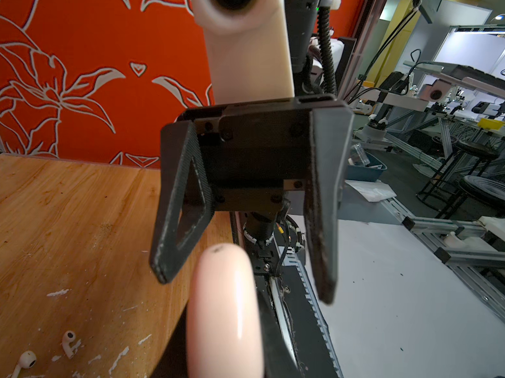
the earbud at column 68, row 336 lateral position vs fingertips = Left 0.207 meters.
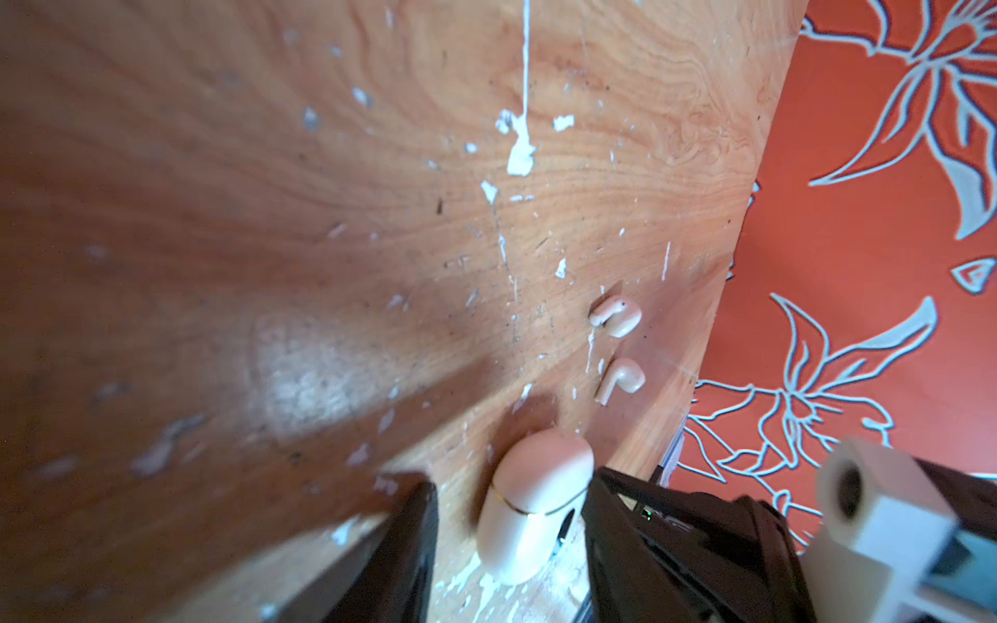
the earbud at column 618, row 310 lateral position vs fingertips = Right 0.051 meters.
